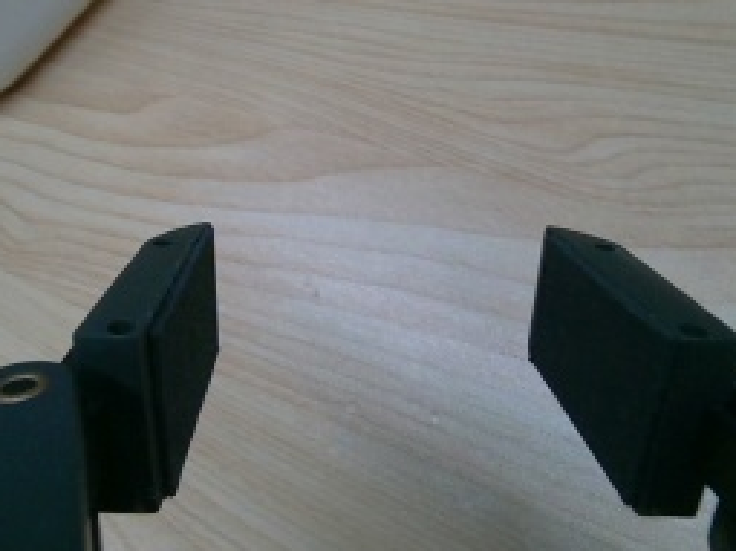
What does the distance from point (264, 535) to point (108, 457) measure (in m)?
0.078

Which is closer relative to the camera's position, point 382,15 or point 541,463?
point 541,463

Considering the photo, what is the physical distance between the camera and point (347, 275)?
0.572 ft

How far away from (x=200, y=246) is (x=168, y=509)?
8.3 centimetres

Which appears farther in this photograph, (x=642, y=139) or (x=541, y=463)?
(x=642, y=139)

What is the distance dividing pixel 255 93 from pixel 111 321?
16.4cm

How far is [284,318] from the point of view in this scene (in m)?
0.170

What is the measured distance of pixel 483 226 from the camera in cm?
17.6

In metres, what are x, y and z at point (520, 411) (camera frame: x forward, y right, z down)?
(0.148, 0.035, 0.031)

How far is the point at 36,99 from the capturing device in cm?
24.1

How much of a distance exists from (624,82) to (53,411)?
188 mm

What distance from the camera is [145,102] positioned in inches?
8.97

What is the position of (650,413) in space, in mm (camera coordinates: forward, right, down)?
(78, 34, 17)

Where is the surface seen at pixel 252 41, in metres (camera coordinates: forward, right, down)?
(0.237, -0.045, -0.091)

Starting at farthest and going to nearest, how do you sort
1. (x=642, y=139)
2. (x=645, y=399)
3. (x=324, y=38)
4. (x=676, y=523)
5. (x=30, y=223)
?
(x=324, y=38) > (x=30, y=223) > (x=642, y=139) > (x=676, y=523) > (x=645, y=399)

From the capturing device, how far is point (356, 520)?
141 mm

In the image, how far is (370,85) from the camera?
0.213 meters

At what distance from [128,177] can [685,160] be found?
6.78 inches

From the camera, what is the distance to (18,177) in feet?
0.714

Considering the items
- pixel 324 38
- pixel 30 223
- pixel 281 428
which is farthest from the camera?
pixel 324 38

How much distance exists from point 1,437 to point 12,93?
23.4 centimetres

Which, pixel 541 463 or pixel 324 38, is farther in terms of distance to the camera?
pixel 324 38

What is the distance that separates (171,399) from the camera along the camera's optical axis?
0.078 meters
